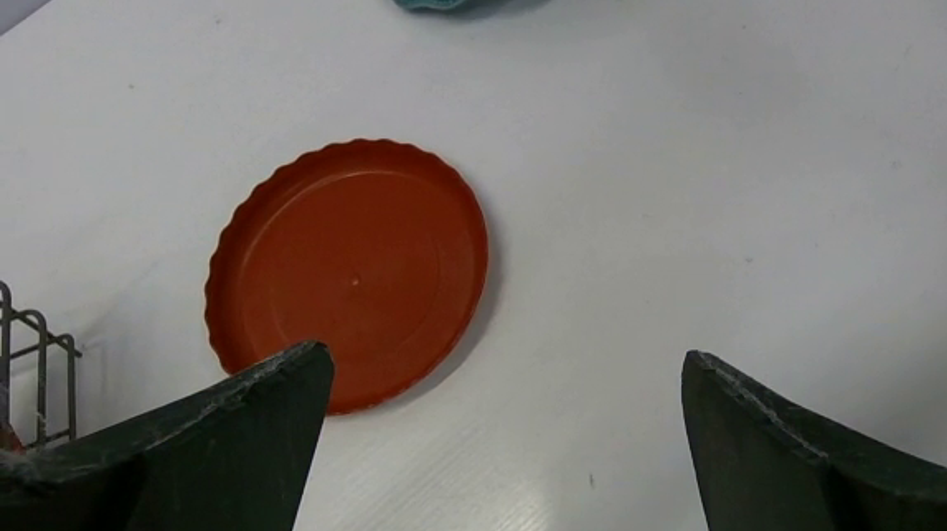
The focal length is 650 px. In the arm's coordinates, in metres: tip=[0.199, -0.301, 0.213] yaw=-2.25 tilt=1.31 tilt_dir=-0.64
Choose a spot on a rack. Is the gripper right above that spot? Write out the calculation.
Rack: pixel (32, 366)
Going straight down, the gripper lands at: (568, 481)
Error right in the picture ≈ -0.338 m
Error up in the picture ≈ 0.072 m
Picture right, in the arm's axes = (cos(yaw), sin(yaw)) = (cos(-2.25), sin(-2.25)) = (-0.628, -0.778)
Picture up, in the arm's axes = (-sin(yaw), cos(yaw)) = (0.778, -0.628)
Move = error right × picture right + error up × picture up = -0.338 × (-0.628, -0.778) + 0.072 × (0.778, -0.628) = (0.268, 0.218) m
Goal = tip + move = (0.199, -0.301) + (0.268, 0.218) = (0.467, -0.083) m
Distance to move = √(0.268² + 0.218²) = 0.345 m
Lined up (within 0.02 m)? 0.345 ≥ 0.02, so no
